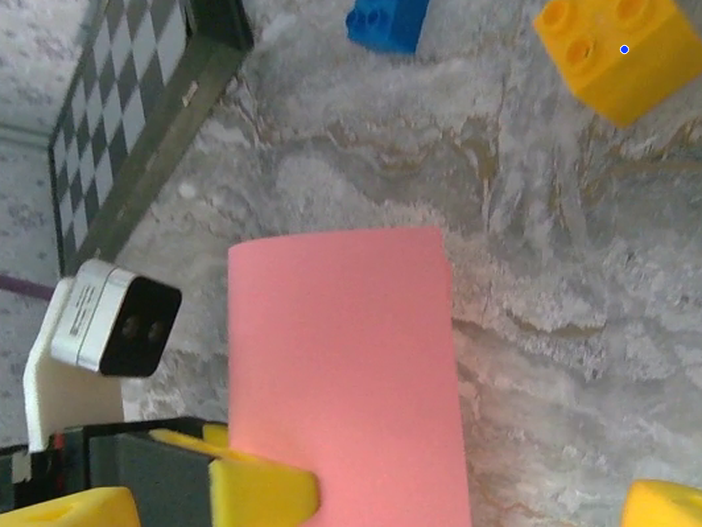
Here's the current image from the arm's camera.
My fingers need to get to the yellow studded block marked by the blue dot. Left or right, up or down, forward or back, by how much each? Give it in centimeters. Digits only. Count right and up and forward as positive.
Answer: [+6.8, +7.8, +8.9]
